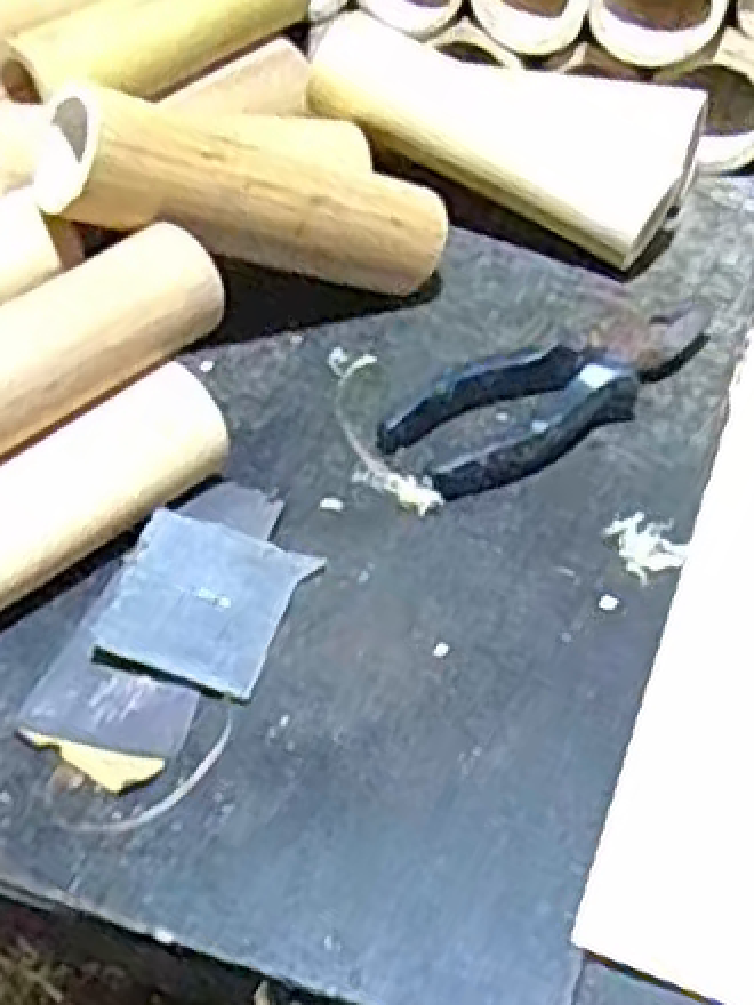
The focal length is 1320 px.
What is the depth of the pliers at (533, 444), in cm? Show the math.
Edge pixels: (378, 451), (709, 319)
True span across the view ~ 14.9 cm
Span in the image = sqrt((709 - 378)**2 + (451 - 319)**2) = 356 px
Distance = focal length * true span / span in the image = 1320 * 14.9 / 356 = 55.2 cm
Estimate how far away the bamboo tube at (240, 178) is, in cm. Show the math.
Edge pixels: (39, 142), (448, 239)
True span across the view ~ 17.9 cm
Span in the image = sqrt((448 - 39)**2 + (239 - 142)**2) = 420 px
Distance = focal length * true span / span in the image = 1320 * 17.9 / 420 = 56.3 cm
